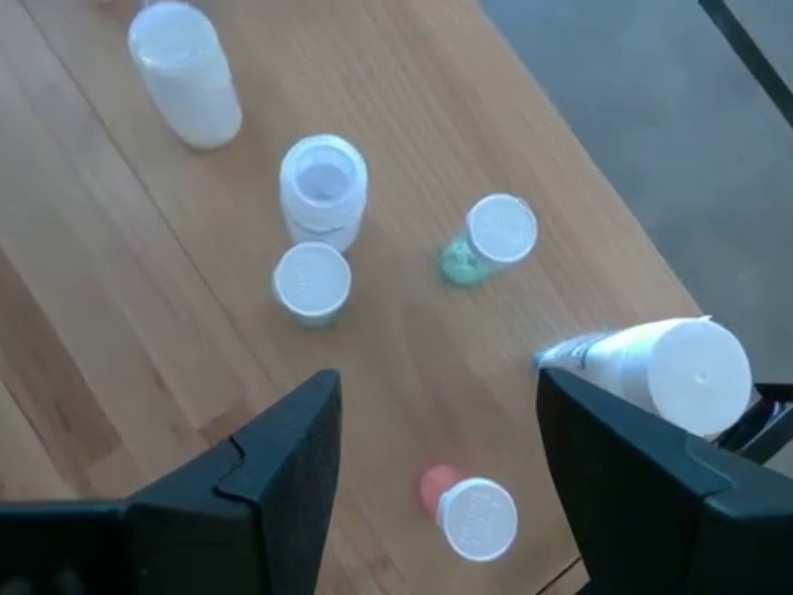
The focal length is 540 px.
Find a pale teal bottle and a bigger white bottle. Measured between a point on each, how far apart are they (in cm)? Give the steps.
Pale teal bottle: pixel (488, 248), depth ≈ 19.6 cm
Bigger white bottle: pixel (175, 47), depth ≈ 19.3 cm
Difference across the image ≈ 13.5 cm
Depth difference = 19.6 - 19.3 = 0.3 cm
Distance = √(difference across the image² + depth difference²) = √(13.5² + 0.3²) = 13.5 cm
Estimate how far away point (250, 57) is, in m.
0.258
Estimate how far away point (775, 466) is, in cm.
129.9
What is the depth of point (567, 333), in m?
0.264
